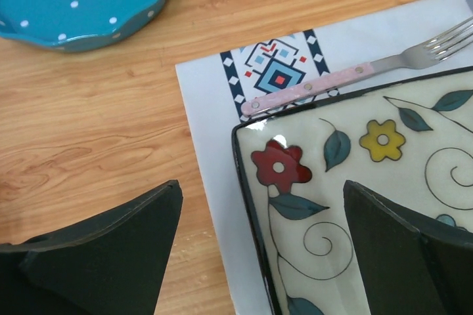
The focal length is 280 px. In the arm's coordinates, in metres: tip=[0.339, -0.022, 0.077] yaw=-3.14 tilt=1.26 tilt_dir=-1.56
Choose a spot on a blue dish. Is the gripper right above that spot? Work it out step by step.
Blue dish: pixel (66, 25)
Spot straight below the gripper: (257, 206)
Offset right in the image ≈ -0.183 m
Offset up in the image ≈ 0.173 m
Image right, in the arm's axes = (cos(yaw), sin(yaw)) = (cos(-3.14), sin(-3.14)) = (-1.000, -0.002)
Image up, in the arm's axes = (-sin(yaw), cos(yaw)) = (0.002, -1.000)
Move = offset right × image right + offset up × image up = -0.183 × (-1.000, -0.002) + 0.173 × (0.002, -1.000) = (0.183, -0.173) m
Target = tip + move = (0.339, -0.022) + (0.183, -0.173) = (0.522, -0.195) m
Length of the move = √(0.183² + (-0.173)²) = 0.252 m
Lined up (within 0.02 m)? 0.252 ≥ 0.02, so no
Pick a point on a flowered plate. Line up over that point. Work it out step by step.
Flowered plate: pixel (429, 137)
Spot straight below the gripper: (257, 206)
Offset right in the image ≈ 0.129 m
Offset up in the image ≈ 0.052 m
Image right, in the arm's axes = (cos(yaw), sin(yaw)) = (cos(-3.14), sin(-3.14)) = (-1.000, -0.002)
Image up, in the arm's axes = (-sin(yaw), cos(yaw)) = (0.002, -1.000)
Move = offset right × image right + offset up × image up = 0.129 × (-1.000, -0.002) + 0.052 × (0.002, -1.000) = (-0.129, -0.052) m
Target = tip + move = (0.339, -0.022) + (-0.129, -0.052) = (0.210, -0.074) m
Length of the move = √((-0.129)² + (-0.052)²) = 0.139 m
Already lined up (within 0.02 m)? 0.139 ≥ 0.02, so no
